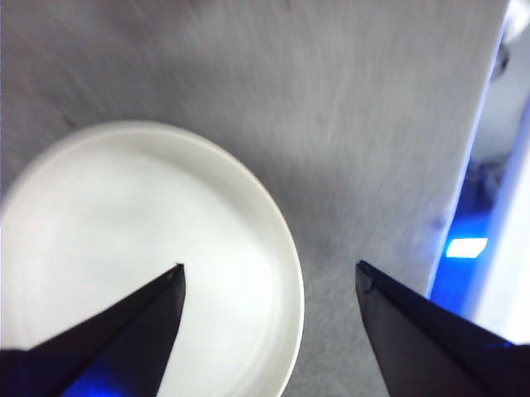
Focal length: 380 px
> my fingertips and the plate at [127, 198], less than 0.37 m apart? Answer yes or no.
yes
